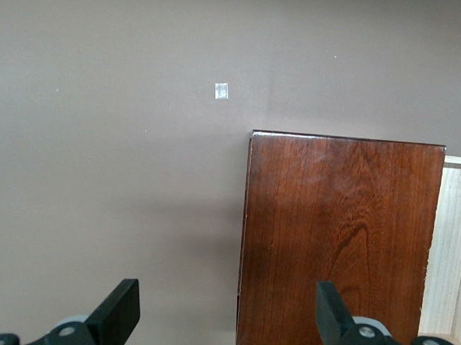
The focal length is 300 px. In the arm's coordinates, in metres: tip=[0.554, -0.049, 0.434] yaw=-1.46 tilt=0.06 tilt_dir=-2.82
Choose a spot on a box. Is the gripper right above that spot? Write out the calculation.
Box: at (337, 241)
Where the gripper would land: (239, 174)
Error right in the picture ~ 0.133 m
Error up in the picture ~ -0.064 m
Picture right, in the arm's axes = (cos(yaw), sin(yaw)) = (cos(-1.46), sin(-1.46)) = (0.111, -0.994)
Picture up, in the arm's axes = (-sin(yaw), cos(yaw)) = (0.994, 0.111)
Move = error right * picture right + error up * picture up = 0.133 * (0.111, -0.994) + (-0.064) * (0.994, 0.111) = (-0.049, -0.139) m
Goal = tip + move = (0.554, -0.049) + (-0.049, -0.139) = (0.505, -0.188) m
Distance to move = sqrt((-0.049)**2 + (-0.139)**2) = 0.147 m
Lined up (within 0.02 m)? 0.147 >= 0.02, so no
